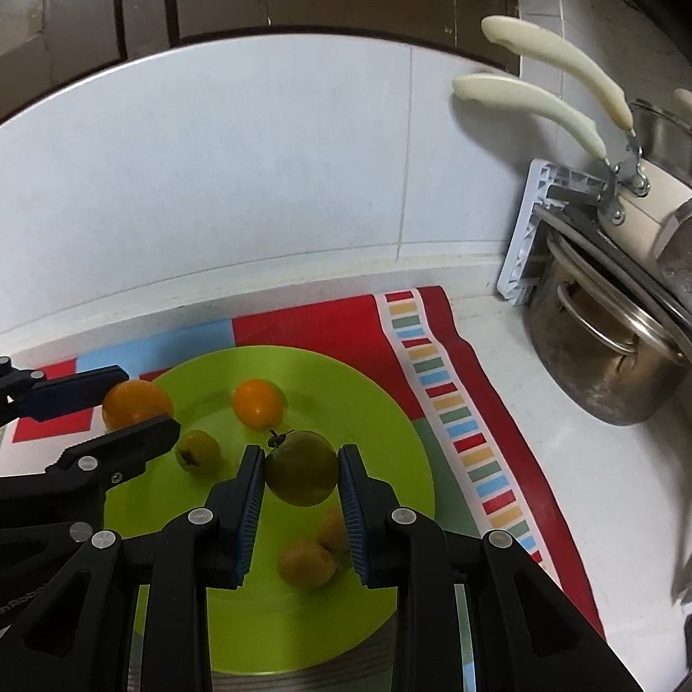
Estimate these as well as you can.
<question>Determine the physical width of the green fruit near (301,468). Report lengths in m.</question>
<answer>0.026 m</answer>
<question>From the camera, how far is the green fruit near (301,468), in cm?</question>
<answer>10.8 cm</answer>
